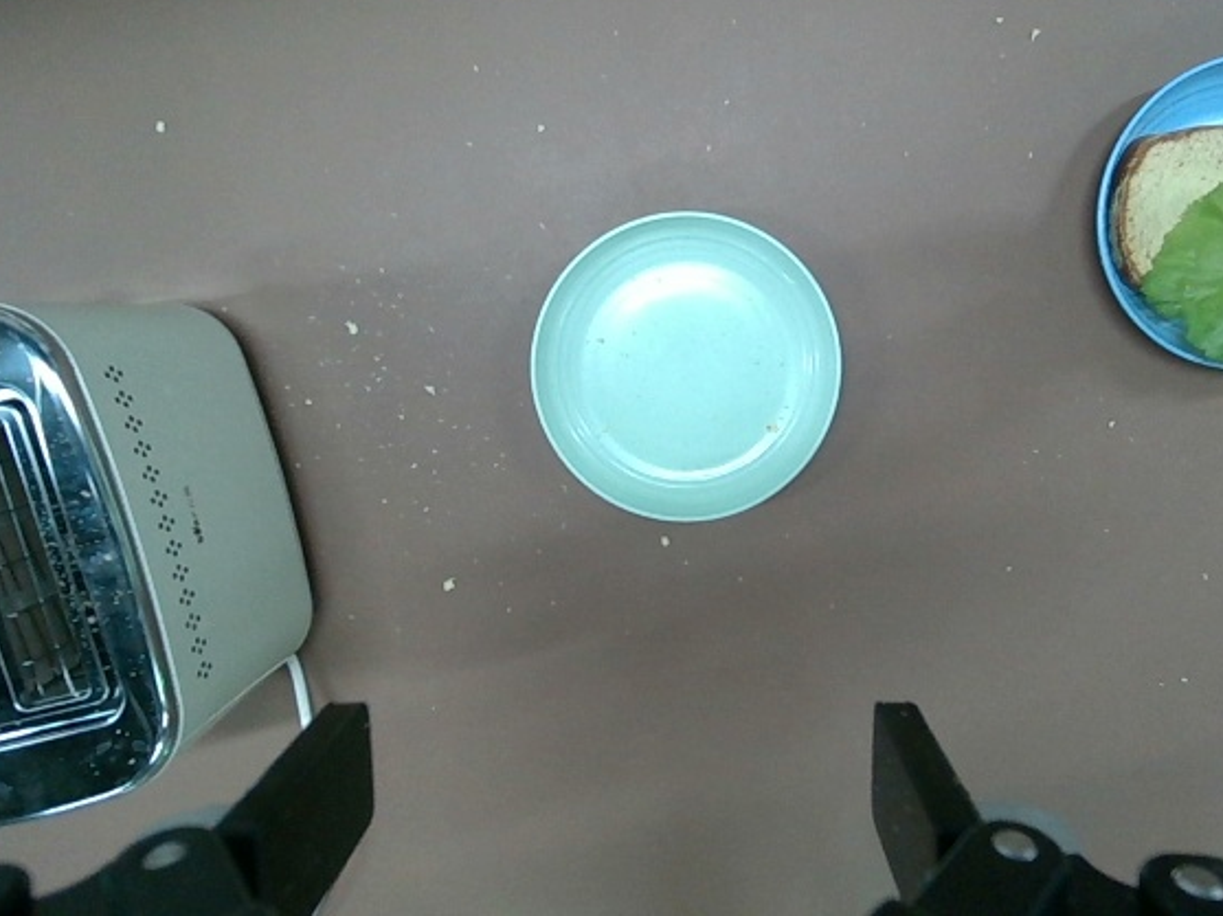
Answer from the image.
Which half of the picture (right or left) would you mask so that the toaster disappears?
[A] right
[B] left
B
Moving sideways, through which edge could the toaster leave the frame only after the longer trip: left or right?
[A] left
[B] right
B
